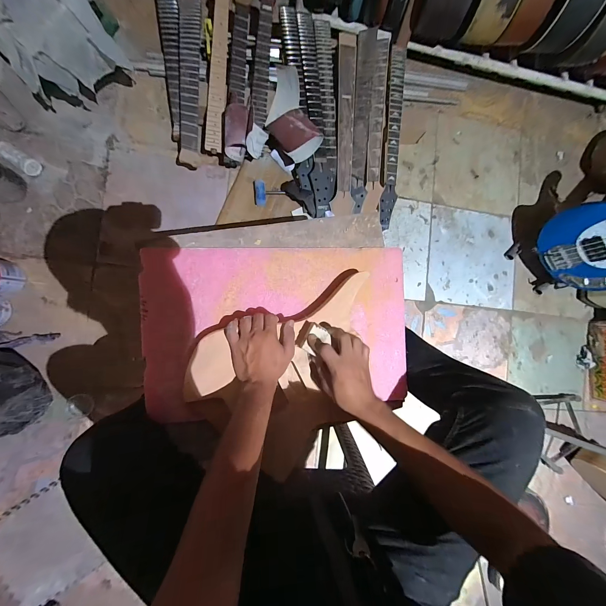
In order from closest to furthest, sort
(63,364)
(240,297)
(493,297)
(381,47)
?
(240,297), (63,364), (381,47), (493,297)

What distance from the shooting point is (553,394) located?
1082 millimetres

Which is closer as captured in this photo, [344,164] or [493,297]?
[344,164]

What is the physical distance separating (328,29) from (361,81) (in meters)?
0.193

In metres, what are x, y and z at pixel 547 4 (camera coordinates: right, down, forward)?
(0.774, -0.947, 0.821)

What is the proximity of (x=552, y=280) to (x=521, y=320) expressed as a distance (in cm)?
19.0

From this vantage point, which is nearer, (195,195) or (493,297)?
(195,195)

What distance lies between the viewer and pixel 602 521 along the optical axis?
3.707ft

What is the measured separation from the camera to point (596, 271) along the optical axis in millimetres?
911

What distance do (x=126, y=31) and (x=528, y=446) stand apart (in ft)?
5.162

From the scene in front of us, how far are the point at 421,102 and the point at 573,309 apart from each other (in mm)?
1063

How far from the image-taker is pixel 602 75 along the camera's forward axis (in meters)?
0.993

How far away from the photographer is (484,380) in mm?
452

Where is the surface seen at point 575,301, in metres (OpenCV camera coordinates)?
(1.148, -0.007, 1.090)

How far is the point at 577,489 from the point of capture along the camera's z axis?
1.088 metres

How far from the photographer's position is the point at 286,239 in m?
0.544

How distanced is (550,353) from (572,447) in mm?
372

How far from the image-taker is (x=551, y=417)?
3.616 feet

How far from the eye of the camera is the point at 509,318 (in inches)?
42.12

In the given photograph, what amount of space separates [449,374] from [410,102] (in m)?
1.093

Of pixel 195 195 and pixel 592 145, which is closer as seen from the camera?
pixel 195 195

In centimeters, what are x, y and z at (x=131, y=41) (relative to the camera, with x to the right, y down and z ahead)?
(-60.6, -92.6, 91.7)

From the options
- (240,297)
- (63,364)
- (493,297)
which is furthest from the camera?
(493,297)
